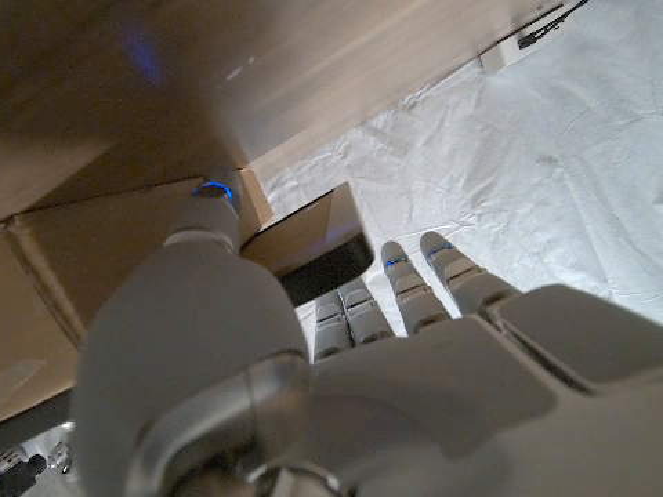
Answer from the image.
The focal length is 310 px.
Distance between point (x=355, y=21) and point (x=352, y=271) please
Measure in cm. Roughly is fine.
That's roughly 9 centimetres.
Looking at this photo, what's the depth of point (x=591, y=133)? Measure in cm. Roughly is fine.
I'd say 74 centimetres.
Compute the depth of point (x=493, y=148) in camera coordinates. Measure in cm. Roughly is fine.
Around 75 centimetres.
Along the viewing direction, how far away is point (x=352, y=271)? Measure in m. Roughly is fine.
Approximately 0.10 metres.
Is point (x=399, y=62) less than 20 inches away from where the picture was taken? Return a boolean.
true
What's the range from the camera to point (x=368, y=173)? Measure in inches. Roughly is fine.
Close to 30 inches.
